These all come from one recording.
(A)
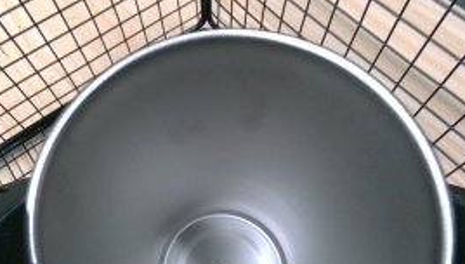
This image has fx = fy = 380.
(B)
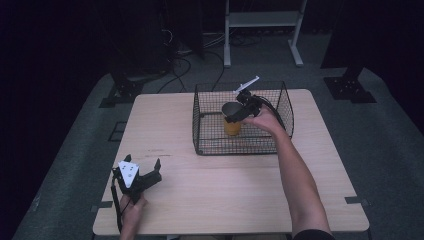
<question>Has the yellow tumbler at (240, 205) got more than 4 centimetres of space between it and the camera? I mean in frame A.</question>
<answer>yes</answer>
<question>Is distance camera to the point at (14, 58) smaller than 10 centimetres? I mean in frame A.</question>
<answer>no</answer>
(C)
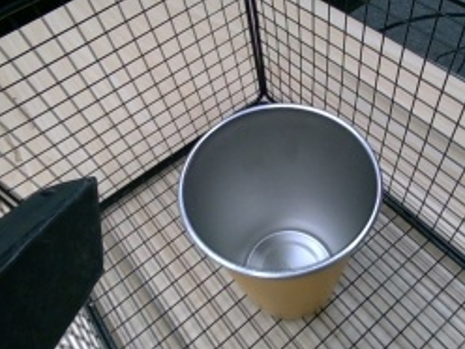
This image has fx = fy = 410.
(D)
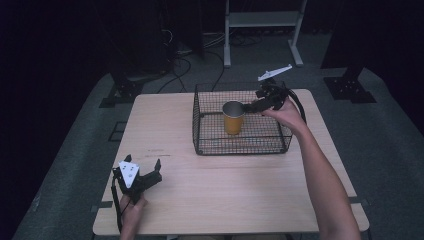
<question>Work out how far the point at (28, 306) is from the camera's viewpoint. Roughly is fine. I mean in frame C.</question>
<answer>approx. 7 centimetres</answer>
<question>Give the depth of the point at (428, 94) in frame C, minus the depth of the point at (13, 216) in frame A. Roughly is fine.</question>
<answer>27 centimetres</answer>
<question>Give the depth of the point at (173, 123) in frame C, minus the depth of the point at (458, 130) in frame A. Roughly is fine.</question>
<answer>13 centimetres</answer>
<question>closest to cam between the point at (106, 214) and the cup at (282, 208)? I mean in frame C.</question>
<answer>the cup at (282, 208)</answer>
